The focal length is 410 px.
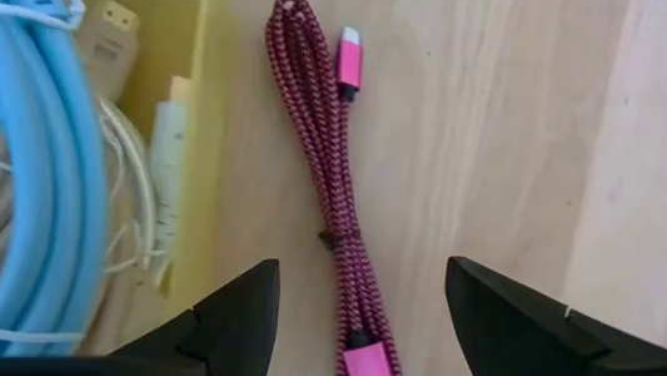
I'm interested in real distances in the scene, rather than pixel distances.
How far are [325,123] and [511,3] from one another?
94mm

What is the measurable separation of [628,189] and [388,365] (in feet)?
0.403

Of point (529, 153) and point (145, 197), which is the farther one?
point (529, 153)

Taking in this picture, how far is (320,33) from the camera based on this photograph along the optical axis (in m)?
0.150

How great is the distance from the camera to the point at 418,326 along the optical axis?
16.0 centimetres

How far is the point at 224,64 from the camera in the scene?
0.159 meters

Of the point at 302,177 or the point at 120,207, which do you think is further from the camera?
the point at 302,177

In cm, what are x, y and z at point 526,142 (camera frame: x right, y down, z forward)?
(7.8, -1.9, 16.7)

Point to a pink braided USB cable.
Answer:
(339, 191)

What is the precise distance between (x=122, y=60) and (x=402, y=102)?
0.106 metres

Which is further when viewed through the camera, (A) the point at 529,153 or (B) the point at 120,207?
(A) the point at 529,153

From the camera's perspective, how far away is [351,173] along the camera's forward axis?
0.161 meters

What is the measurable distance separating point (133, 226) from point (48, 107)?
0.050 metres

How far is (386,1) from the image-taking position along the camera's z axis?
0.166 metres

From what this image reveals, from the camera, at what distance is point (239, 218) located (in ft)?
0.515

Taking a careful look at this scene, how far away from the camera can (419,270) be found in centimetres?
16.1

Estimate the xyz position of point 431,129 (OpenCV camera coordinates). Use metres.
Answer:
(0.039, -0.023, 0.165)

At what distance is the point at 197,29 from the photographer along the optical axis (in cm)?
15.5
